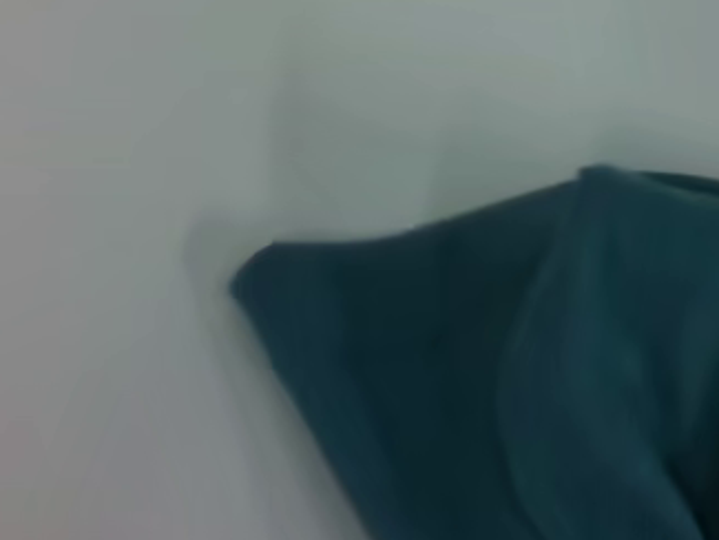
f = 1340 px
Q: Checking: how far is the spot at pixel (178, 410) from my camera right now?
A: 8.4 inches
Q: Camera-wise, the spot at pixel (43, 525) or the spot at pixel (651, 284), which is closer?
A: the spot at pixel (43, 525)
Q: Given 20 inches, is the spot at pixel (512, 12) nearer the camera than that? Answer yes or no.
A: yes
Q: At what distance from the camera does the spot at pixel (105, 443) appear?
A: 8.2 inches
Q: depth of the spot at pixel (43, 113)
A: 8.8 inches
